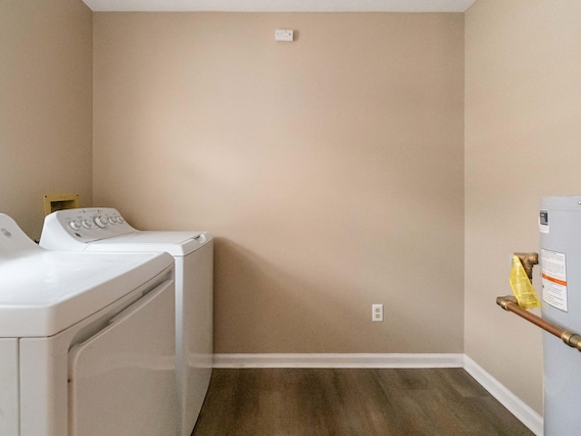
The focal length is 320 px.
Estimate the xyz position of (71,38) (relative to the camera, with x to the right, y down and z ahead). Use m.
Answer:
(-1.35, -1.11, 1.94)

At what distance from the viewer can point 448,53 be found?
2254 millimetres

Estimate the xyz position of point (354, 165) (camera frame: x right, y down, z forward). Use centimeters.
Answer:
(44, -36, 223)

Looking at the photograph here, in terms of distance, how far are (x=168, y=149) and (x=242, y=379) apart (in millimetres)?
1599

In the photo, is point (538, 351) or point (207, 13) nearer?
point (538, 351)

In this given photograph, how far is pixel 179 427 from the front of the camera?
1.38 m

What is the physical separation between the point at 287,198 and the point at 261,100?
2.27 ft

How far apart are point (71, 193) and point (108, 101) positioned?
69 centimetres

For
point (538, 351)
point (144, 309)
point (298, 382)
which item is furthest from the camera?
point (298, 382)

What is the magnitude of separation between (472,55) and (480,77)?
19 cm

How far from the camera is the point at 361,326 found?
2.24 metres

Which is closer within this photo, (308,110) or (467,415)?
(467,415)

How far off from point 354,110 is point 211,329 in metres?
1.74

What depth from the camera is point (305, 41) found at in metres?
2.21

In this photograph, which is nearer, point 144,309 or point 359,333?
point 144,309

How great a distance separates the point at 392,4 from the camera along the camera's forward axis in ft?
7.06

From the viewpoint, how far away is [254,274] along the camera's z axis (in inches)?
87.1

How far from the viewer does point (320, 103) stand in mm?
2221

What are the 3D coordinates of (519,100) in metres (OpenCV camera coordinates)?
(1.19, -0.61, 1.75)

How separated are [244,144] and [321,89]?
64 cm

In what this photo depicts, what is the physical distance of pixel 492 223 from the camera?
1.98 meters

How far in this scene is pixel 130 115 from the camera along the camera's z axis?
2.18 meters

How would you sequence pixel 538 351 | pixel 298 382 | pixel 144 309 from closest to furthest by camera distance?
pixel 144 309
pixel 538 351
pixel 298 382
